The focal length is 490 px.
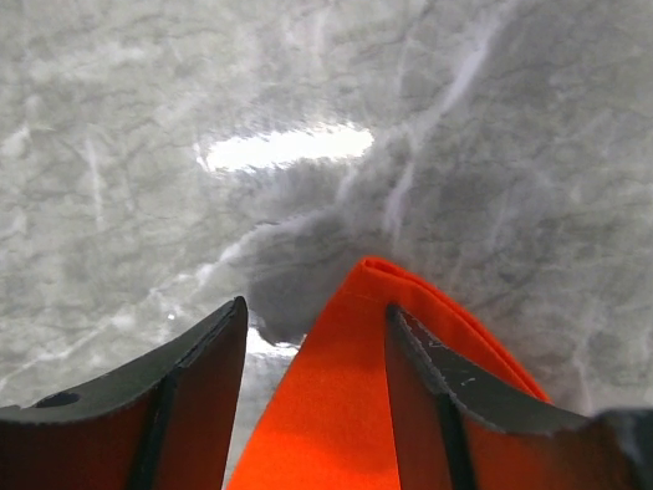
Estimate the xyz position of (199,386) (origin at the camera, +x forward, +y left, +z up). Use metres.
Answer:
(0.101, 0.026, -0.029)

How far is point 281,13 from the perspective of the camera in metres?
0.136

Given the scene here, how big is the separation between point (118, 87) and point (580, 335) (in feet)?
0.520

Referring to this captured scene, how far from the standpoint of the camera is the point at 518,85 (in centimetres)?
13.2

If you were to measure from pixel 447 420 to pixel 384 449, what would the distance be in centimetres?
10.1

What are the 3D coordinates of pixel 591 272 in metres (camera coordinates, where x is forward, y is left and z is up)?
(0.141, -0.078, -0.008)

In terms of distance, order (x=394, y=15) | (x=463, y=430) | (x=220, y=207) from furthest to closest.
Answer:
(x=220, y=207), (x=394, y=15), (x=463, y=430)

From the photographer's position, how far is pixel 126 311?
166 millimetres

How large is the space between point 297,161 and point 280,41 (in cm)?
3.3

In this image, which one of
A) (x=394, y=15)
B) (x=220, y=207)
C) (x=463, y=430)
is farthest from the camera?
(x=220, y=207)

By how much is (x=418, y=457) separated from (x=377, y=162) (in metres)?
0.082

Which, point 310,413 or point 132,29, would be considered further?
point 310,413

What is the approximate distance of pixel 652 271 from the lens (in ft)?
0.454

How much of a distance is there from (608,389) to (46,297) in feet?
0.619

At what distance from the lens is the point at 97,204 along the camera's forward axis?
158 millimetres

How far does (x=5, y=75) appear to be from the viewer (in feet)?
0.496

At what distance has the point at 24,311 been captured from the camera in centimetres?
17.2

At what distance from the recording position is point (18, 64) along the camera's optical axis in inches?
5.90

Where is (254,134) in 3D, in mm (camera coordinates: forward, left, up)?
(145, 21, 33)

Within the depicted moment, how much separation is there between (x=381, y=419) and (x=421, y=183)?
0.255ft

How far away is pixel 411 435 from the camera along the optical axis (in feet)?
0.327
